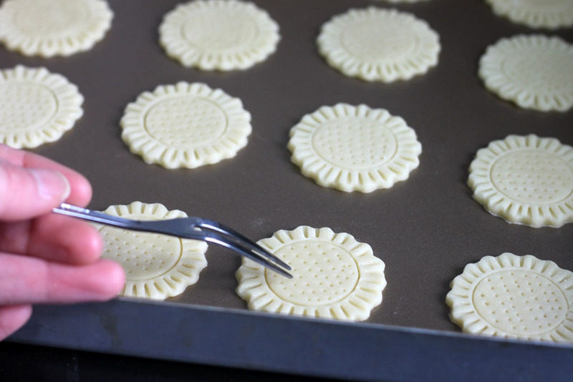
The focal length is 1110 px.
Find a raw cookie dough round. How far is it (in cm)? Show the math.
Location: (315, 276)
Edge pixels: (236, 275), (384, 277)
Apparent size = sqrt((384 - 236)^2 + (277 - 275)^2) = 148 px
Physical size ≈ 4.9 cm
Distance = focal length * physical size / apparent size = 1110 * 4.9 / 148 = 36.8 cm
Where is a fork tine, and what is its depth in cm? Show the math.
Location: (241, 240)
Edge pixels: (200, 218), (291, 268)
Apparent size = sqrt((291 - 200)^2 + (268 - 218)^2) = 104 px
Physical size ≈ 3.3 cm
Distance = focal length * physical size / apparent size = 1110 * 3.3 / 104 = 35.2 cm
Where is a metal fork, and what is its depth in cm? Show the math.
Location: (185, 231)
Edge pixels: (52, 209), (289, 267)
Apparent size = sqrt((289 - 52)^2 + (267 - 209)^2) = 244 px
Physical size ≈ 7.7 cm
Distance = focal length * physical size / apparent size = 1110 * 7.7 / 244 = 35.0 cm
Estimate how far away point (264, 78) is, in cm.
46.5
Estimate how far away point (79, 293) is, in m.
0.332
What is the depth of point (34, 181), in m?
0.325
